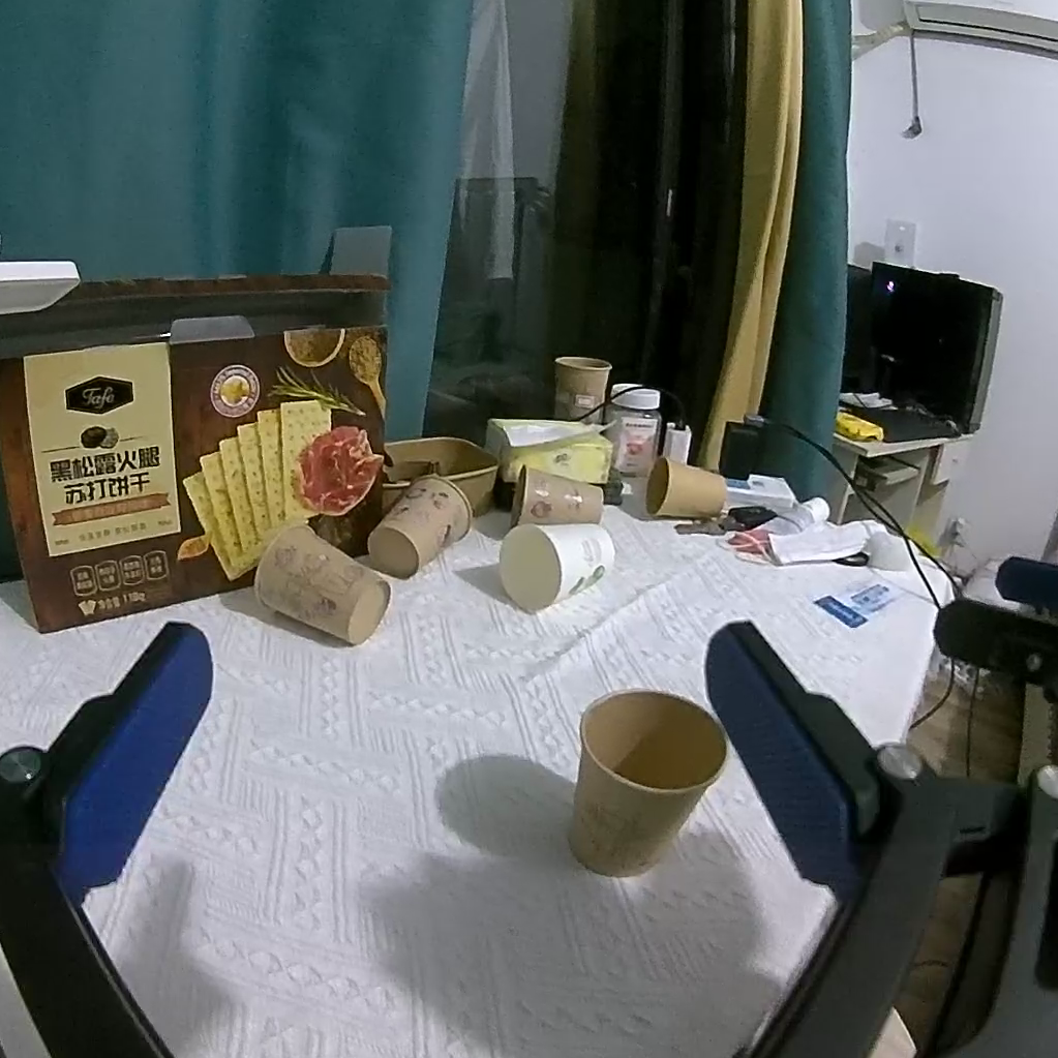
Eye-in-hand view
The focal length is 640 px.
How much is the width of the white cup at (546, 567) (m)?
0.061 meters
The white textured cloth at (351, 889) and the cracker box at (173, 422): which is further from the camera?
the cracker box
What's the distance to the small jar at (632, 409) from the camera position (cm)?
80.3 centimeters
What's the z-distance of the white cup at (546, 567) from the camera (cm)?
50.0 centimeters
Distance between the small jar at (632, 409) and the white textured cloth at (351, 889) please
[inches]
26.5 inches
